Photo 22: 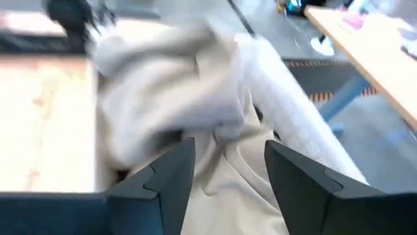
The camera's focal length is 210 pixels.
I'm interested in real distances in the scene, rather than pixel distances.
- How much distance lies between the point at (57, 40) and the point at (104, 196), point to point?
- 65.7 cm
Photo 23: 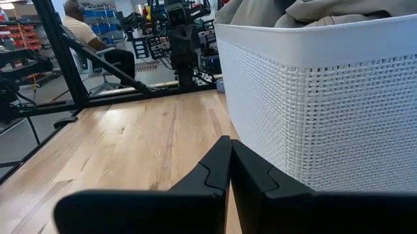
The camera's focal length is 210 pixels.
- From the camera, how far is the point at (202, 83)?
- 73.1 cm
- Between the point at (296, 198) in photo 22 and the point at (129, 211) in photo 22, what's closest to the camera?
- the point at (129, 211) in photo 22
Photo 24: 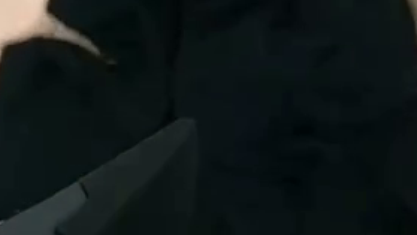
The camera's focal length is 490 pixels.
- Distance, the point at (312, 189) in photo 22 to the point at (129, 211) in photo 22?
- 5.3 cm
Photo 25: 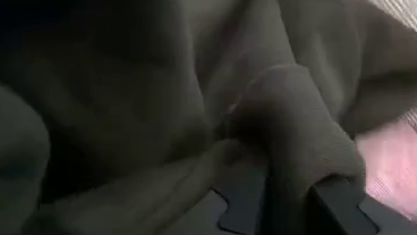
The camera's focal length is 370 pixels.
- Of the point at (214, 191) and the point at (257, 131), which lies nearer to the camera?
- the point at (214, 191)
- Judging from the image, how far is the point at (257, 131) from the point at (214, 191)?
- 3.3 cm
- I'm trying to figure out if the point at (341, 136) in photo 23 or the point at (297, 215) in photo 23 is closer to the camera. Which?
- the point at (297, 215) in photo 23
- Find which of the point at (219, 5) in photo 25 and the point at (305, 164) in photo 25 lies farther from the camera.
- the point at (219, 5) in photo 25
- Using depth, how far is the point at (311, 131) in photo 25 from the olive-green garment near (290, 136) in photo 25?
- 0.5 cm
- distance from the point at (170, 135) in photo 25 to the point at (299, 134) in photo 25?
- 4.2 cm
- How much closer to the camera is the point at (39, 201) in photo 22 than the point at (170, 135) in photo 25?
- 8.0 cm
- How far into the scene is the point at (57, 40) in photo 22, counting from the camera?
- 53.6 cm
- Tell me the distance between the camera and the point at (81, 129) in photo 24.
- 26.4 cm
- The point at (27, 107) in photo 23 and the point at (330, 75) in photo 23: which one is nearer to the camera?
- the point at (330, 75) in photo 23
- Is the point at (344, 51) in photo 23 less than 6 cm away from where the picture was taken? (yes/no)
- no
